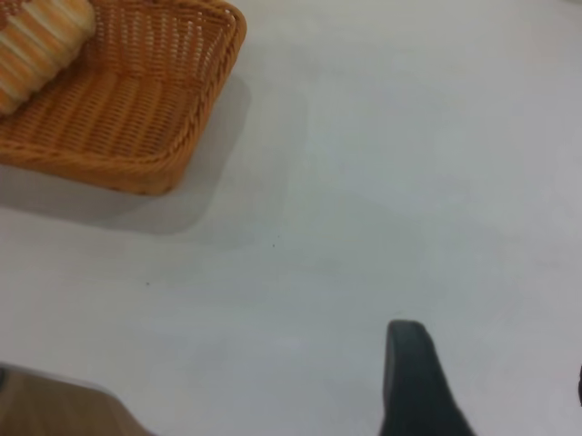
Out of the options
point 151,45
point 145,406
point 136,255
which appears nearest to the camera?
point 145,406

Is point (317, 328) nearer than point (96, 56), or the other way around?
point (317, 328)

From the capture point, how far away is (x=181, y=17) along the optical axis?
1.670 ft

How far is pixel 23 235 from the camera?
1.523 feet

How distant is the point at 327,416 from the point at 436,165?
0.257 meters

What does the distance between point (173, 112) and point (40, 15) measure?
13.7 centimetres

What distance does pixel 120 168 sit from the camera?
0.396m

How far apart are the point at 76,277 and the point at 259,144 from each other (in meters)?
0.202

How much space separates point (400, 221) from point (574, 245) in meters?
0.154

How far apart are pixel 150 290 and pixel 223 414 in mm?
115

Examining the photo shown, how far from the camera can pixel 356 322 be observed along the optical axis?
445mm

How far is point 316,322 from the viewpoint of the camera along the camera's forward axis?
0.442 metres

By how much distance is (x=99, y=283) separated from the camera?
1.468 feet

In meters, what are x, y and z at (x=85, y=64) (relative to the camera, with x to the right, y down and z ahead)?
(-0.199, -0.157, 0.552)

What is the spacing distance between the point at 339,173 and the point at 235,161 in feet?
0.323

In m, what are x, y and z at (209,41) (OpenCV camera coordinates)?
(-0.071, -0.167, 0.512)

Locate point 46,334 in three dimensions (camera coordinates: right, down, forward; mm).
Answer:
(-182, 86, 424)

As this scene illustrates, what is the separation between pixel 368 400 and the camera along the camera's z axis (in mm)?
415

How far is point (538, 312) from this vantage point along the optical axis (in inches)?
18.10

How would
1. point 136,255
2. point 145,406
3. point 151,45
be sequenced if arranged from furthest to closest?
point 151,45, point 136,255, point 145,406

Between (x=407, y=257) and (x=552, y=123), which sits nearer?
(x=407, y=257)

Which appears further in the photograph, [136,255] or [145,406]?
[136,255]

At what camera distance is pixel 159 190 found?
459mm
